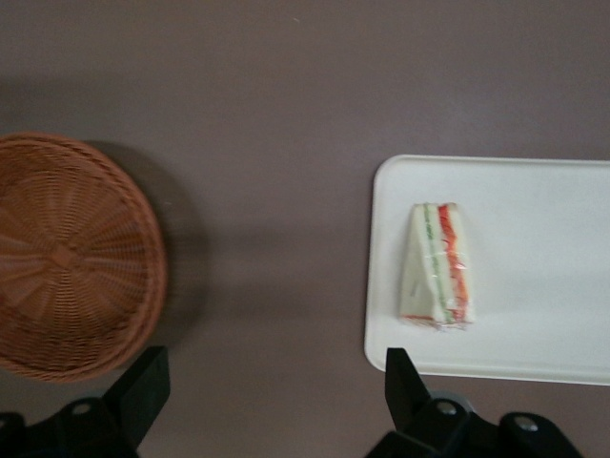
Q1. At what distance from the camera does the sandwich located at column 437, row 264 appear? Roughly is fine. Answer in a sentence.
A1. Its depth is about 17in.

Q2. Find the depth of pixel column 244, row 30. Roughly is fine. Tell me briefly.
A2. About 17in from the camera.

Q3. Pixel column 482, row 138: more than 7in from the lens or not? (yes/no)
A3. yes

